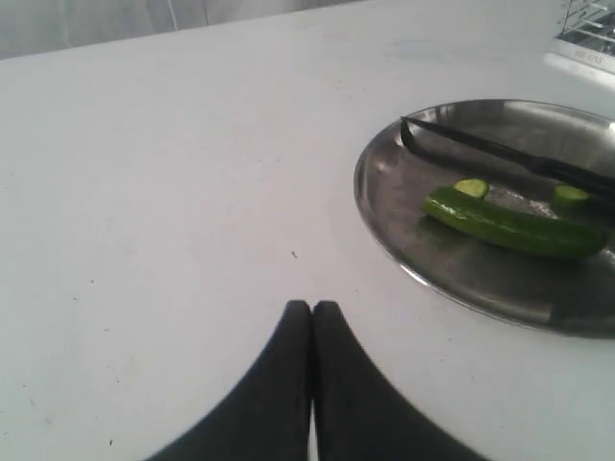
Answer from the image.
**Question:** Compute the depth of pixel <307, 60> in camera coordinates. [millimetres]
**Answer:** 523 mm

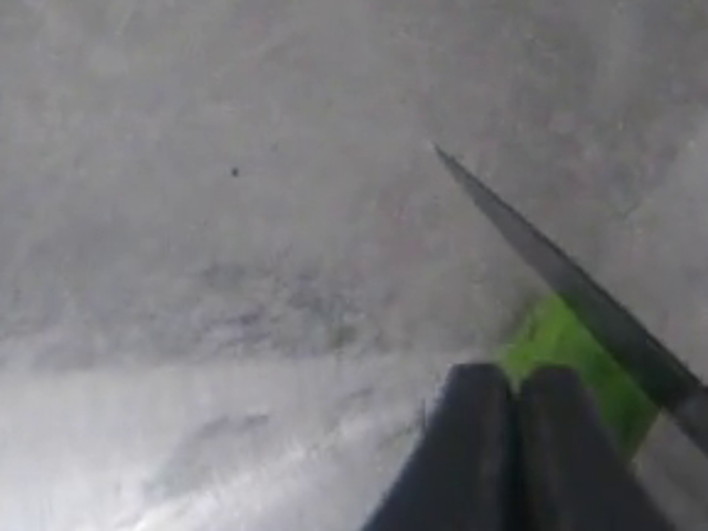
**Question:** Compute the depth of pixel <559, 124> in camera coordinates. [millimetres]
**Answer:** 184 mm

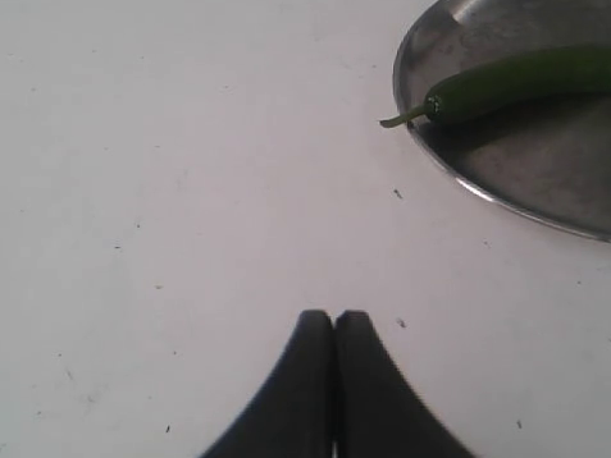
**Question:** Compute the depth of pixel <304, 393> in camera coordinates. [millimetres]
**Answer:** 88 mm

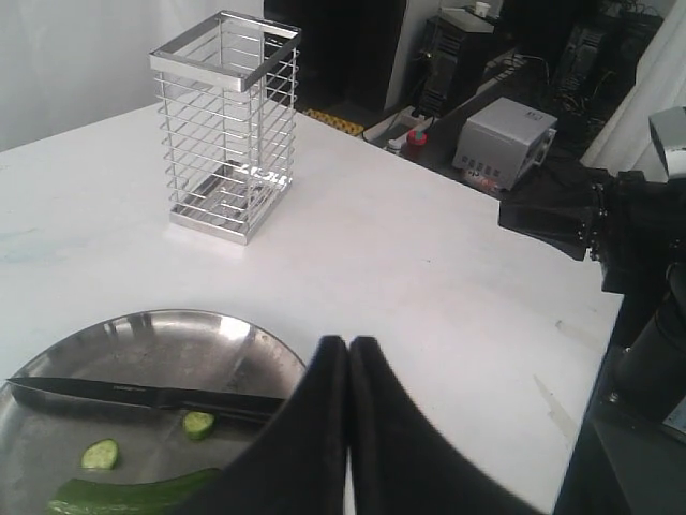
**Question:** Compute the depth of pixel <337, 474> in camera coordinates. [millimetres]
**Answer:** 67 mm

